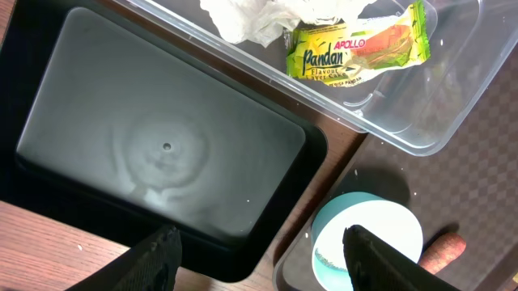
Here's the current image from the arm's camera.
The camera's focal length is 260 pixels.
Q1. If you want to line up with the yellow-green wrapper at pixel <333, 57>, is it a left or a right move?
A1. Right.

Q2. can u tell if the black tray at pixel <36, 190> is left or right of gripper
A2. Left.

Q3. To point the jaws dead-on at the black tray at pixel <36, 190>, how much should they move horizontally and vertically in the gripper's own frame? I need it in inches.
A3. Left 8.5 inches, then down 3.0 inches.

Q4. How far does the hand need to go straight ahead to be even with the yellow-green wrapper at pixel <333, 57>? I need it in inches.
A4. 7.4 inches.

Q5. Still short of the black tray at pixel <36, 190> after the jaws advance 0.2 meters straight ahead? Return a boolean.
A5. False

